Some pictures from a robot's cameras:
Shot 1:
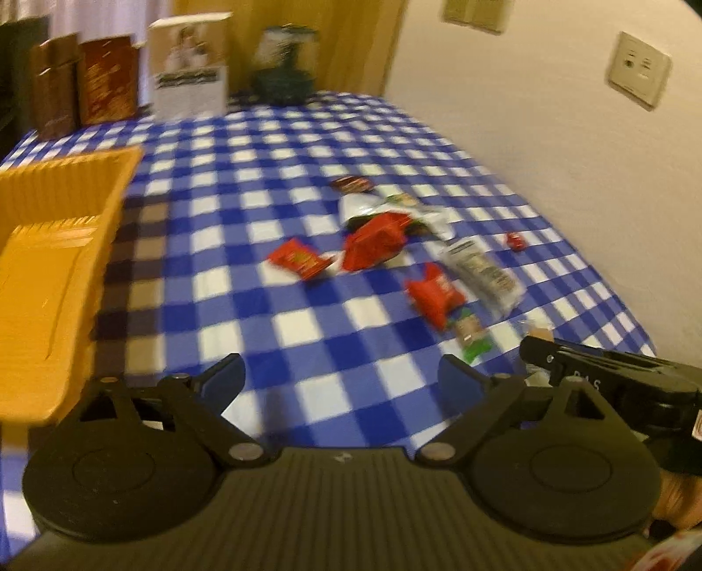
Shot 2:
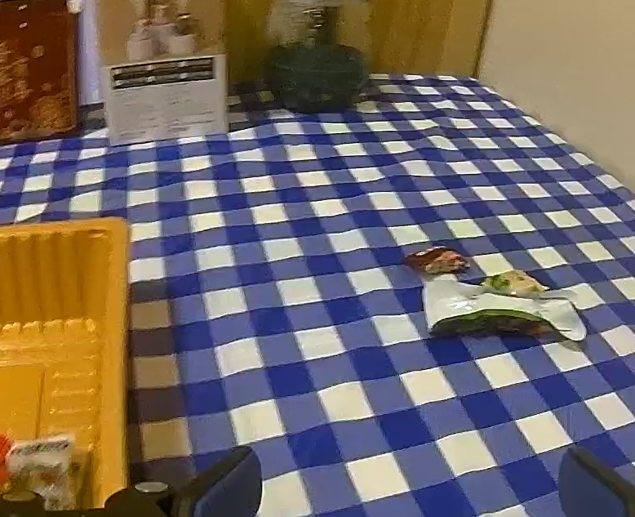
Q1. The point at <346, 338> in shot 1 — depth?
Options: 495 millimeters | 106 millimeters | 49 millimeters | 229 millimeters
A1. 229 millimeters

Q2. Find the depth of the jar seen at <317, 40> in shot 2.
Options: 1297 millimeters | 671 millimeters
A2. 671 millimeters

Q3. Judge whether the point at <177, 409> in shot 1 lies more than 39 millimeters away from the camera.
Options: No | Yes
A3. Yes

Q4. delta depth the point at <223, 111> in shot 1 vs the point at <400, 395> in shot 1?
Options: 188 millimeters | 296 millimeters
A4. 296 millimeters

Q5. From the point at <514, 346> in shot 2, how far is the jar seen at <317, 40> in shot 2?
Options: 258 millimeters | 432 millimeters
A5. 432 millimeters

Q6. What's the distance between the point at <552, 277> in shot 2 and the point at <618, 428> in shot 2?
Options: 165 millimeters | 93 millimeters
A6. 165 millimeters

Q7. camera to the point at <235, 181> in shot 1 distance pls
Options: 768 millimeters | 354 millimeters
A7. 354 millimeters

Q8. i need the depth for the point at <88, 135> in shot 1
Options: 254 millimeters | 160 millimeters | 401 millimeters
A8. 401 millimeters

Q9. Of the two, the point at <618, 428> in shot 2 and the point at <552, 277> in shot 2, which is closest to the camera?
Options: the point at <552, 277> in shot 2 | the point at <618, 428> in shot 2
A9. the point at <618, 428> in shot 2

